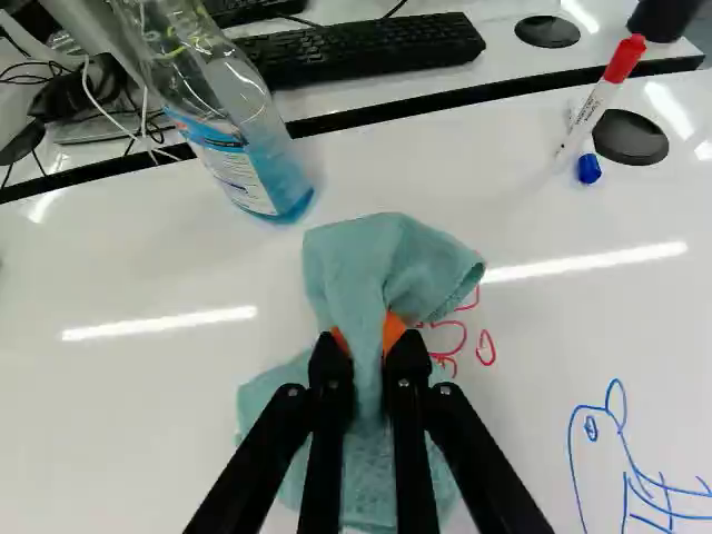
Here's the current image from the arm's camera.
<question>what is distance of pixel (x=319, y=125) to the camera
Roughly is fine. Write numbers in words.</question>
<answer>thirty-five centimetres</answer>
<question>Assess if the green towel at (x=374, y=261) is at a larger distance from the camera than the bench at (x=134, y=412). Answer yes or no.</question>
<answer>no</answer>
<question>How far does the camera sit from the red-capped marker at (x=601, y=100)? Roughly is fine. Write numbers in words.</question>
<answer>twenty-one centimetres</answer>
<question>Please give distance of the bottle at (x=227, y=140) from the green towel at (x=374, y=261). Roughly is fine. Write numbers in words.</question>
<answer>fifteen centimetres</answer>
